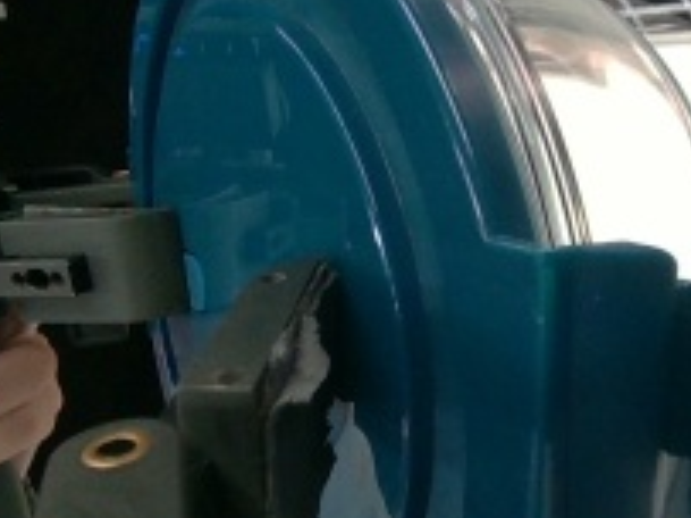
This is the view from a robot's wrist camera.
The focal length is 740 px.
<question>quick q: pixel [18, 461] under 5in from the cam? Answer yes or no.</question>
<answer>No.</answer>
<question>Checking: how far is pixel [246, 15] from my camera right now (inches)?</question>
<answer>It's roughly 4.9in from the lens.</answer>
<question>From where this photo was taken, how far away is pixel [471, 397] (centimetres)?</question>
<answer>Roughly 7.8cm.</answer>
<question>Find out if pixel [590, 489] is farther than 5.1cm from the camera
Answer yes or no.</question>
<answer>Yes.</answer>
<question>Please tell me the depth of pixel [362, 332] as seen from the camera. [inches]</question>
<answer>Approximately 3.7in.</answer>
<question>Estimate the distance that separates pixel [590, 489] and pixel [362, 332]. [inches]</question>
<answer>Best guess: 1.4in.</answer>
